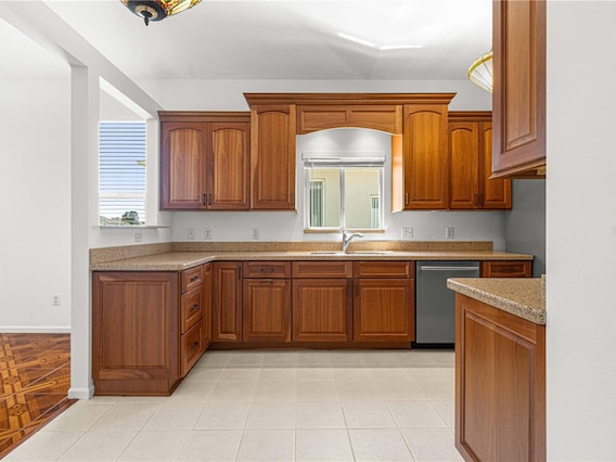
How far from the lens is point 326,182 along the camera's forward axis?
4366 mm

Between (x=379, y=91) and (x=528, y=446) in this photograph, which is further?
(x=379, y=91)

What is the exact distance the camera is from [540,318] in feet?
3.86

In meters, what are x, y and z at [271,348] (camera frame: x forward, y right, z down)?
(3.79, -0.34, 1.11)

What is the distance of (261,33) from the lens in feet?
11.0

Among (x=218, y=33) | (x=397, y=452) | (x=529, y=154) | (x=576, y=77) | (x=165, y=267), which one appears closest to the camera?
(x=576, y=77)

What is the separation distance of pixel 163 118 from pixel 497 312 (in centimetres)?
361

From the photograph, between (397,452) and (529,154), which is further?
(397,452)

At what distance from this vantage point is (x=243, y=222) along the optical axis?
4340 mm

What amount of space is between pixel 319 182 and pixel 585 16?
3450 millimetres

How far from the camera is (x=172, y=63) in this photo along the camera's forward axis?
3.94m

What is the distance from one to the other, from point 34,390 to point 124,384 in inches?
25.1

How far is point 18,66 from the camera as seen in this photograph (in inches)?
156

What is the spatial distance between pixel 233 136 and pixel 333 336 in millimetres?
2176

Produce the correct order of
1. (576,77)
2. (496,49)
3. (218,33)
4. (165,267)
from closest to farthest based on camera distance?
(576,77)
(496,49)
(165,267)
(218,33)

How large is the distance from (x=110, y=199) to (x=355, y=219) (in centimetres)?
282

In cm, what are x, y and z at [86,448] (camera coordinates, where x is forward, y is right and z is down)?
(205, -114, 112)

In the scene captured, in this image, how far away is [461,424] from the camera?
1857 millimetres

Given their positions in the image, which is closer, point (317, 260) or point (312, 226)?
point (317, 260)

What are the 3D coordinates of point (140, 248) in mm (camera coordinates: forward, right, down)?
(3463, -1457, 156)

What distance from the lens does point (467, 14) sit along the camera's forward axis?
3.06 metres

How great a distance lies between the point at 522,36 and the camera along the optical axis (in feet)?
4.28

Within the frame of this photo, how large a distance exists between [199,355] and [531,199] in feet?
11.0
